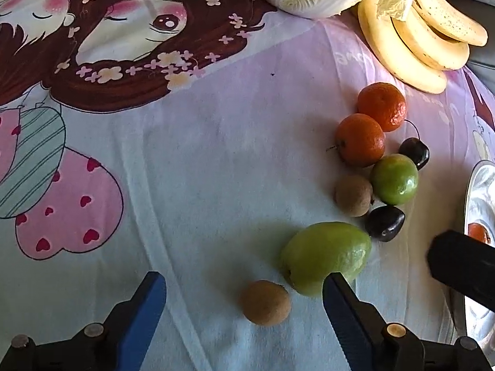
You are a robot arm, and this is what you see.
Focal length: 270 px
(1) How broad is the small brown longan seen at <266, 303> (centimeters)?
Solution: about 2.7 cm
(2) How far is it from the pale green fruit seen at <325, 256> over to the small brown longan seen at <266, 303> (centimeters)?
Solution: about 3.6 cm
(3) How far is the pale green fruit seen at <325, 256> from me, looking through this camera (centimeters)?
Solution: about 12.6 cm
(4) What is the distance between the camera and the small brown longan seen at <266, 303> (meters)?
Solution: about 0.123 m
